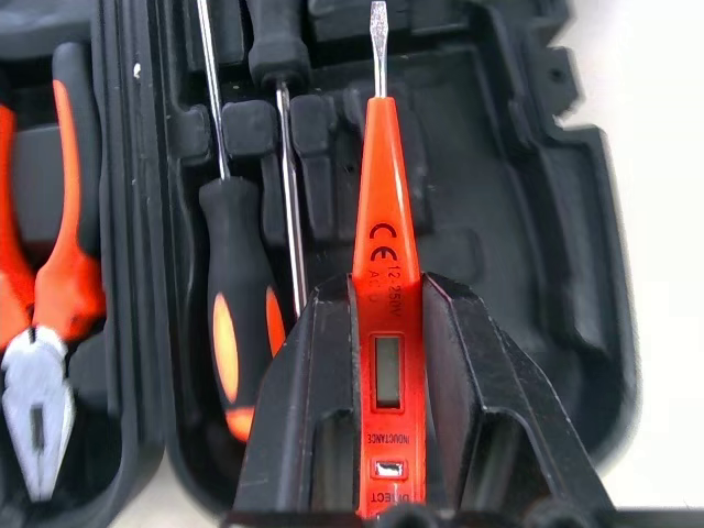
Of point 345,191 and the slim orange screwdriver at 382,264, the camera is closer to the slim orange screwdriver at 382,264.
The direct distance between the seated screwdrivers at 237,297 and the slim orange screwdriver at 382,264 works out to 55 mm.
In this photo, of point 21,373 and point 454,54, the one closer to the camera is point 21,373.
